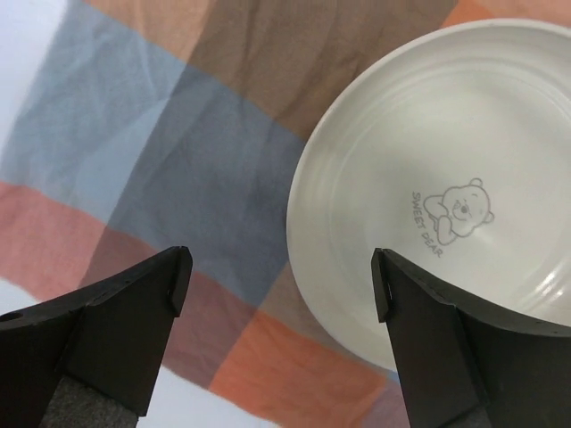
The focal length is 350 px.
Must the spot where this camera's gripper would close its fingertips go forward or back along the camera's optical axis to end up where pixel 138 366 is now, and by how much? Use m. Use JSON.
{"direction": "back", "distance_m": 0.041}

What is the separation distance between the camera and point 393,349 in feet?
0.42

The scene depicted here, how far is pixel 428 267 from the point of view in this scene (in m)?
0.22

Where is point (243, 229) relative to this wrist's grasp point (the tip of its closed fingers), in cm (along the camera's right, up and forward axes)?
(-2.4, 0.8, 5.8)

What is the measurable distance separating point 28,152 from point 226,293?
0.14 m

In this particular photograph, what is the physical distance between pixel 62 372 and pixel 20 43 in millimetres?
185

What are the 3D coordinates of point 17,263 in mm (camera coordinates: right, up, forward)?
(-167, -32, 209)

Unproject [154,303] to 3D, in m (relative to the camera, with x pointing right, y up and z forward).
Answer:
(-0.048, -0.032, 0.120)

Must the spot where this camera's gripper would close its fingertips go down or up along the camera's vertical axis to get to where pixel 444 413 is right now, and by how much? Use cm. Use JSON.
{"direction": "down", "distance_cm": 3.0}

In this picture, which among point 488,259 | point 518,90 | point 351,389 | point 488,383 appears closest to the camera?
point 488,383

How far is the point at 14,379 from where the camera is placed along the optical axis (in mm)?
61

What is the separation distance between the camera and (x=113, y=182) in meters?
0.19

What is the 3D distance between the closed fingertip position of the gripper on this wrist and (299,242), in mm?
56

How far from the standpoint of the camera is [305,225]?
0.20m

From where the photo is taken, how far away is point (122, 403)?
9.8cm

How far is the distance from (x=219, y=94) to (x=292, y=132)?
0.04m

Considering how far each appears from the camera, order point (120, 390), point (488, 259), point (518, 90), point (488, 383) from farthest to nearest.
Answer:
1. point (488, 259)
2. point (518, 90)
3. point (120, 390)
4. point (488, 383)

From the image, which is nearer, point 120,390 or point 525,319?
point 525,319

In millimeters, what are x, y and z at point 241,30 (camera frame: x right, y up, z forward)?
(-26, 90, 174)

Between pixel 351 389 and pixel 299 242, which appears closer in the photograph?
pixel 299 242

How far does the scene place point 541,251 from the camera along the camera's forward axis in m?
0.21

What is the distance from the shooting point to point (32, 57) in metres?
0.18

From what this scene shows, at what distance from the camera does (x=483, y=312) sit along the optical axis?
0.08 m

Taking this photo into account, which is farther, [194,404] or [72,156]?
[194,404]

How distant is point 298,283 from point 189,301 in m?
0.07

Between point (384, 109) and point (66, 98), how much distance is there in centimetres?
16.9

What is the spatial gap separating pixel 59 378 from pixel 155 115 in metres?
0.14
